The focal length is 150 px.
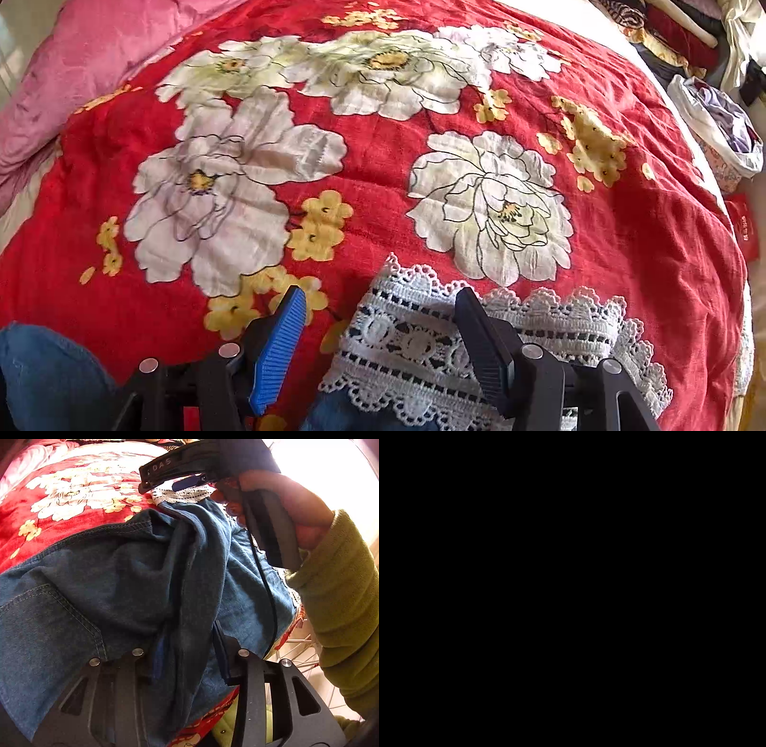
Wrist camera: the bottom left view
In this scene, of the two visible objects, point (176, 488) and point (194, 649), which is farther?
point (176, 488)

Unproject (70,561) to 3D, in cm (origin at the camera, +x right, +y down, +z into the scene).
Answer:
(-10.1, -2.4, 9.3)

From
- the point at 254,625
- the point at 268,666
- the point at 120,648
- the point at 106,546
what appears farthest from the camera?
the point at 254,625

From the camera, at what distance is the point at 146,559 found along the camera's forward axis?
0.389 feet

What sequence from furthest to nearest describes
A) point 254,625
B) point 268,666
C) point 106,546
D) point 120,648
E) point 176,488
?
point 176,488, point 254,625, point 106,546, point 120,648, point 268,666

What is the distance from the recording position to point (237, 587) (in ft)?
0.531

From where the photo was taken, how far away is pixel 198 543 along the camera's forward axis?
0.125 metres

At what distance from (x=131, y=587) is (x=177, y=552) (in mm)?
48

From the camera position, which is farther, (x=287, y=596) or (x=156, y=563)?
(x=287, y=596)

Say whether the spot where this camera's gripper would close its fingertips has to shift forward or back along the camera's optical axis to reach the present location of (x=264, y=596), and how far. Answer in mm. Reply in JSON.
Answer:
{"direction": "forward", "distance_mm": 42}

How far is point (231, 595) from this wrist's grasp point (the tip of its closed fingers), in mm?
58

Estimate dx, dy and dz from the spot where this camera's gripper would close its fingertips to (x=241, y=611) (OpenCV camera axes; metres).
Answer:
(0.058, -0.011, 0.021)

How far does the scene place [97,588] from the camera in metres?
0.096

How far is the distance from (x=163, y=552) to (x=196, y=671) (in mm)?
104

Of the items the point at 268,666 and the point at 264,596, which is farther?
the point at 264,596

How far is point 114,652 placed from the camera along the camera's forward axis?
3.47 inches

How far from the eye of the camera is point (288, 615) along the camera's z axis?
19.1cm

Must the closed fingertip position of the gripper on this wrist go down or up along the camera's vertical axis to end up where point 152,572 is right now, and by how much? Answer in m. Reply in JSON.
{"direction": "up", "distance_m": 0.049}

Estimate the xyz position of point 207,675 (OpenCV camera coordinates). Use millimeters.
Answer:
(15, 72, 107)

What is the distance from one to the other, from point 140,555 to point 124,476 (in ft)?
0.806

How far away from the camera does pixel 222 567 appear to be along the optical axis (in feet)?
0.410

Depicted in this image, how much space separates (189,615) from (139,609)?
0.037m

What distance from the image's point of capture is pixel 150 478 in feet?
0.395

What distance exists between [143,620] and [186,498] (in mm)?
200

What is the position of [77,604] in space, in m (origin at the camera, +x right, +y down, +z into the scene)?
(-0.083, 0.010, 0.085)

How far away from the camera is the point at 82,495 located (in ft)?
0.476

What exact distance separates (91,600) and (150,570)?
0.053 m
